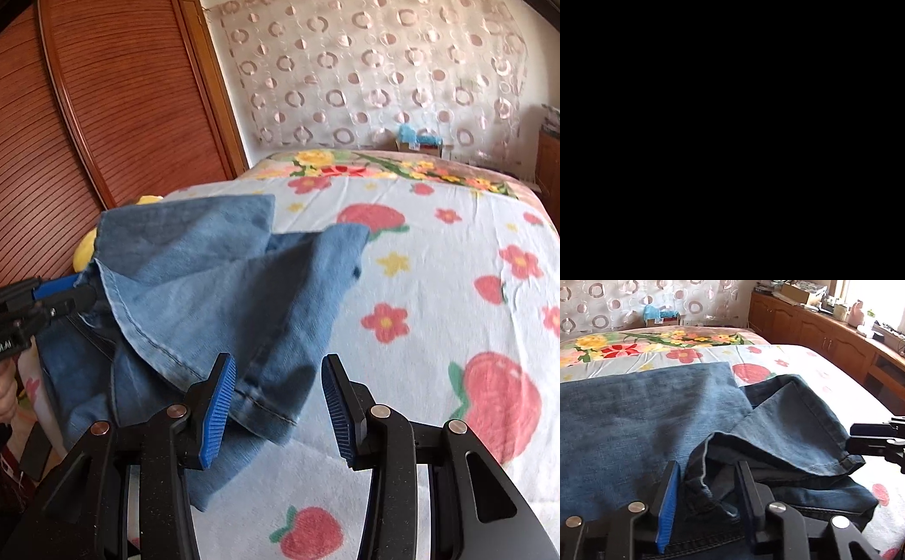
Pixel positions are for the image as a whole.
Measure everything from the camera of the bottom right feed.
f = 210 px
Operator: If I drew a straight line from the wooden cabinet located at x=833, y=336 to pixel x=819, y=402, how long would it be? Reply in plain English.
Robot: roughly 143.1 cm
Operator: Distance, pixel x=631, y=466 to pixel x=815, y=480? Reply in plain English.
Robot: It's about 15.5 cm.
Operator: Estimate how far from the lens pixel x=819, y=402 is. Reply in plain English.
Robot: It's about 24.7 cm away.
Operator: Next, the distance between pixel x=854, y=494 and pixel x=596, y=381. Reply in plain English.
Robot: They're about 26.1 cm apart.
Operator: does the wooden cabinet located at x=833, y=336 exceed 100 cm in distance from the camera
Return a boolean.
Robot: True
Operator: Looking at this photo, what's the depth of pixel x=694, y=478? Reply in plain English.
Robot: Close to 12.2 cm.
